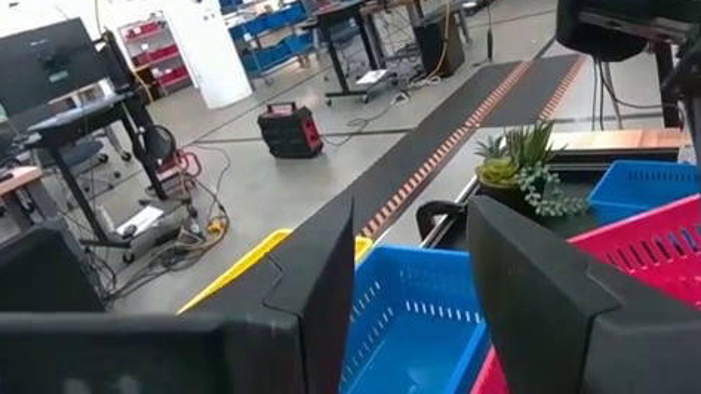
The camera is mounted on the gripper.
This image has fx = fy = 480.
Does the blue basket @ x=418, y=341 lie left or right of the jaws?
right
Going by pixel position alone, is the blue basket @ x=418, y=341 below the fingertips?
yes
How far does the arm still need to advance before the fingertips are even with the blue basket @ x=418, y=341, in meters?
0.18
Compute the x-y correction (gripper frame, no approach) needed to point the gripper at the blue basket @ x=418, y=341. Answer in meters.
right by 0.03, down by 0.21
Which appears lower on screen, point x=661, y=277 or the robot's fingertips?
point x=661, y=277
